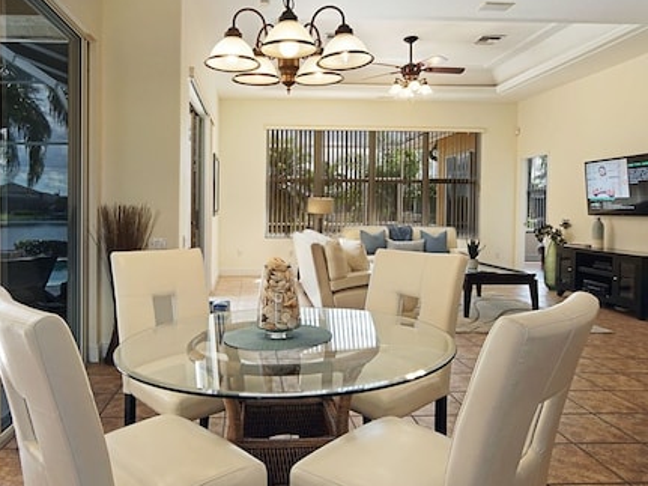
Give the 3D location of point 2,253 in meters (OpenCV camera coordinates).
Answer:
(-1.57, 0.05, 2.33)

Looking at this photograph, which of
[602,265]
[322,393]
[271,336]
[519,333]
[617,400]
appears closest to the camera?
[519,333]

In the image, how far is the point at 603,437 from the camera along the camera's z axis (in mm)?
2939

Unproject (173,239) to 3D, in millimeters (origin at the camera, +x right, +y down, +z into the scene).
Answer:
(-1179, -24, 3874)

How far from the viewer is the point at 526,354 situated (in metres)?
1.15

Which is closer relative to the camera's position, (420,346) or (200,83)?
(420,346)

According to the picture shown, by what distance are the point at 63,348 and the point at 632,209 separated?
6838 mm

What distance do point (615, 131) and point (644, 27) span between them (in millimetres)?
1592

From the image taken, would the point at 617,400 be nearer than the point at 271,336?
No

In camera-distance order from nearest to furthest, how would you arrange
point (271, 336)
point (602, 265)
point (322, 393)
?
point (322, 393)
point (271, 336)
point (602, 265)

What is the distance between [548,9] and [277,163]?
4.86 metres

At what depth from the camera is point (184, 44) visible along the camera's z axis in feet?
13.1

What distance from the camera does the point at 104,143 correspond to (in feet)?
12.1

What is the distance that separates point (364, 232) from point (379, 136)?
7.42ft

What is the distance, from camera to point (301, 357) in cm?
179

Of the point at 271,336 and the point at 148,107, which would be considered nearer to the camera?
the point at 271,336

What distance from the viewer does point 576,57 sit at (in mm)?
6523

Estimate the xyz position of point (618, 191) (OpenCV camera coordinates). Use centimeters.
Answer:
(353, -64, 665)

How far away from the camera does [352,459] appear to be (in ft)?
4.98

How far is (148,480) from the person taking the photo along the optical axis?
1342 millimetres

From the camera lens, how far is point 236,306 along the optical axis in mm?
5951

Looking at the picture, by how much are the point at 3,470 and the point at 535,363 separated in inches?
88.7

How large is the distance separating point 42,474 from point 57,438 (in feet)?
0.68
